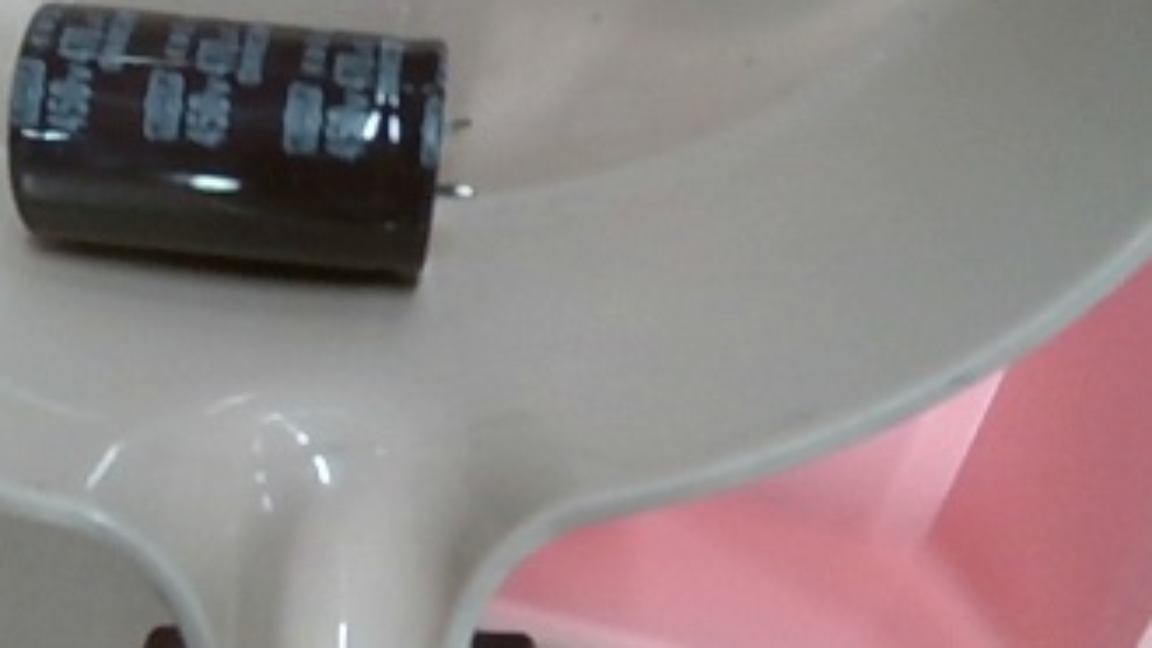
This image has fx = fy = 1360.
Operator: How long is the black block at pixel (225,138) please?
[A] 0.097 metres
[B] 0.052 metres
Robot: B
Operator: Ignore everything else; how wide is the black block at pixel (225,138)?
[A] 0.030 metres
[B] 0.055 metres
Robot: A
Operator: Give me the range from the camera to the black block at pixel (225,138).
[A] 0.163 metres
[B] 0.289 metres
Robot: A
Operator: Say how far the bin at pixel (1111,513) is from the black block at pixel (225,138).
[A] 0.319 metres
[B] 1.384 metres
[C] 0.153 metres
[D] 0.664 metres
Robot: A
Operator: At what distance from the camera does the bin at pixel (1111,513) appear?
[A] 0.812 metres
[B] 0.379 metres
[C] 1.740 metres
Robot: B
